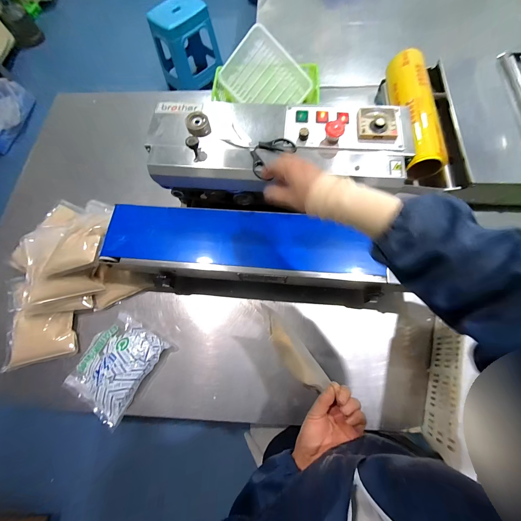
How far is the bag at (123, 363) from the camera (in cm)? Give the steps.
Opposite edges: (143, 325), (88, 406)
Physical size ≈ 23.9 cm
Size in pixels = √((143 - 88)² + (406 - 325)²) = 98 px
Focal length ≈ 240 px
Distance from the camera = focal length · physical size / size in pixels = 240 · 23.9 / 98 = 58.5 cm
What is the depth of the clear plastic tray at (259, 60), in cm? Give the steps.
Opposite edges: (242, 40), (301, 103)
Physical size ≈ 29.0 cm
Size in pixels = √((301 - 242)² + (103 - 40)²) = 86 px
Distance from the camera = focal length · physical size / size in pixels = 240 · 29.0 / 86 = 80.9 cm
